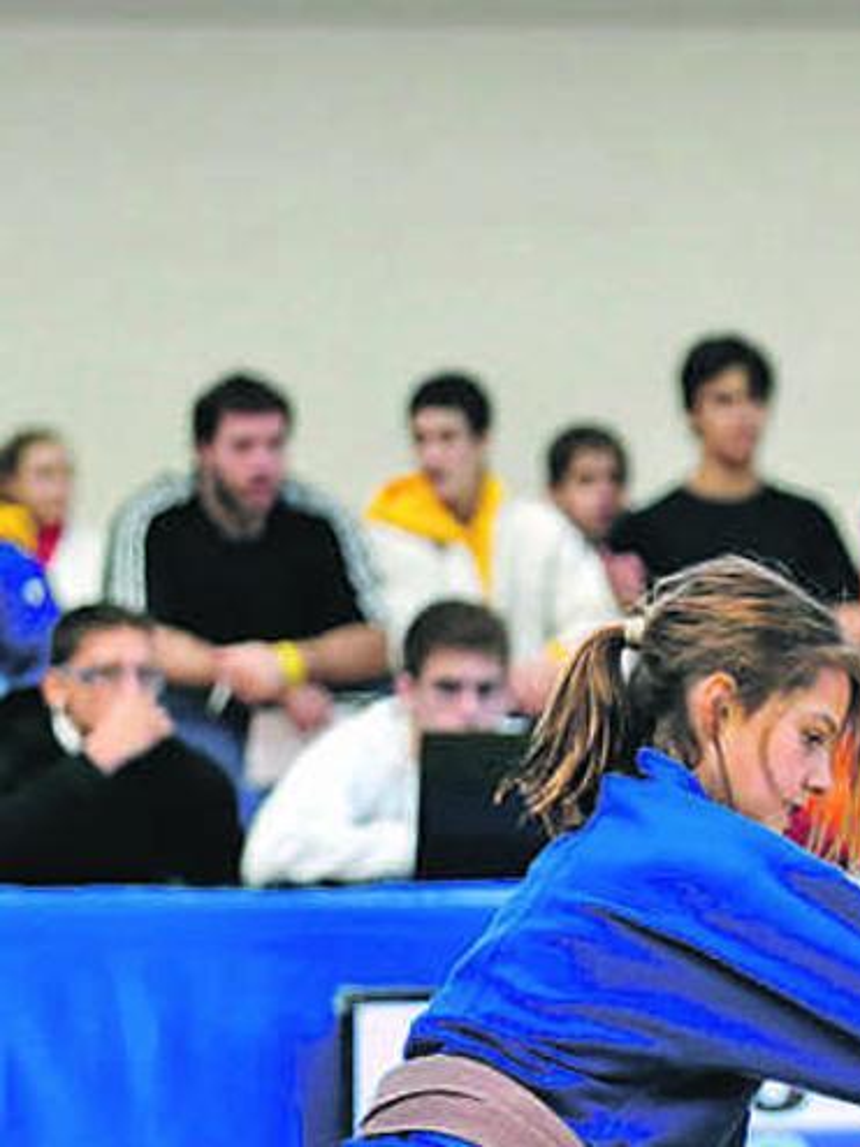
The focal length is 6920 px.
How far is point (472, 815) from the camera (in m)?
10.90
